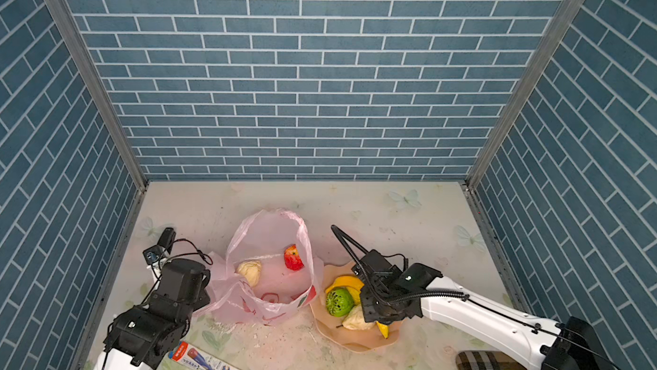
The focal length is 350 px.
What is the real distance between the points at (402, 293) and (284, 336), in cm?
40.6
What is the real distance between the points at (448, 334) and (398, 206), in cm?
44.0
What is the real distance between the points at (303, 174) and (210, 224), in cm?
38.0
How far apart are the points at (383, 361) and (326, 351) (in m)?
0.139
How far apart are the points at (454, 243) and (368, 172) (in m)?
0.373
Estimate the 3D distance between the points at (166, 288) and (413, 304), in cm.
41.0
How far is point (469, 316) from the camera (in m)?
0.508
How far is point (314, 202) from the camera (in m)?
1.185
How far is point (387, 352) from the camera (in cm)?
86.4
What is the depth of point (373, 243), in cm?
107.0
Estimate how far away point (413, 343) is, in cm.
87.8
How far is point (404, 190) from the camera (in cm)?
121.9
